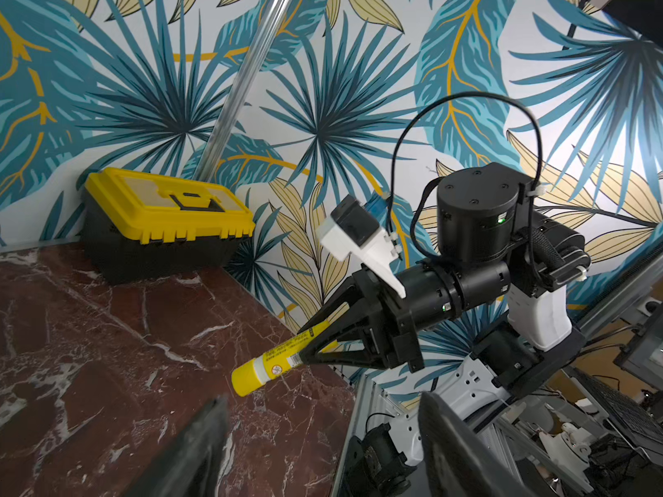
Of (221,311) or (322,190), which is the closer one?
(221,311)

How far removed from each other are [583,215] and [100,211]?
1004mm

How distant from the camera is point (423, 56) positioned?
64.9 centimetres

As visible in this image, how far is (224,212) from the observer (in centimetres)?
69.4

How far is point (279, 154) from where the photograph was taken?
0.788 metres

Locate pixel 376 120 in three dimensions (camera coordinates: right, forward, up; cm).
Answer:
(11.2, 70.1, 30.1)

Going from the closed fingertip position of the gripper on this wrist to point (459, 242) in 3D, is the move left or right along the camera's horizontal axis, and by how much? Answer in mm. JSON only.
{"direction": "right", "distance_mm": 108}

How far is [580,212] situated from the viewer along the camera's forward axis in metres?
0.630

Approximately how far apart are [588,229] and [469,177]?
59.7cm

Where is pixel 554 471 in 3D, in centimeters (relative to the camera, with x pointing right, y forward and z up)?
(81.5, 105.2, -76.8)

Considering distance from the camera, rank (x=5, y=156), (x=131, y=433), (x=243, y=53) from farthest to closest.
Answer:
(x=243, y=53) → (x=5, y=156) → (x=131, y=433)

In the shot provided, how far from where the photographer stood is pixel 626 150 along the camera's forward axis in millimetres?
591

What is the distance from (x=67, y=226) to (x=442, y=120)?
87.7 cm

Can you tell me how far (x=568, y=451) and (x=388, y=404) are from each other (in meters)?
0.844

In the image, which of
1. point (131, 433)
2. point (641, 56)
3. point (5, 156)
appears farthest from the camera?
point (641, 56)

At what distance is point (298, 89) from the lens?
2.433 feet

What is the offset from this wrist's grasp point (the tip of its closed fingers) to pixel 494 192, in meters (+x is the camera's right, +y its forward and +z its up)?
(0.129, 0.123, 0.090)

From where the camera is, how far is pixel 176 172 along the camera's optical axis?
2.528ft

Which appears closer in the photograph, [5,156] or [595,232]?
[5,156]

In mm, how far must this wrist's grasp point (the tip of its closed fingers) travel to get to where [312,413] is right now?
605

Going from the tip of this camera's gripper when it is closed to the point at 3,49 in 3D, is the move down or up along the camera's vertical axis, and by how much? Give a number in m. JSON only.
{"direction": "up", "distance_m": 0.309}

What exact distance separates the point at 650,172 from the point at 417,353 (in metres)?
0.712

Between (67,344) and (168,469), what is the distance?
0.543m

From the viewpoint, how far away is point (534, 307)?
32.9 cm

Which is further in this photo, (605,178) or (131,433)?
(605,178)

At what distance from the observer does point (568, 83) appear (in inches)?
23.23

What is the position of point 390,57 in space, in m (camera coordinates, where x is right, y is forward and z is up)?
(0.139, 0.669, 0.428)
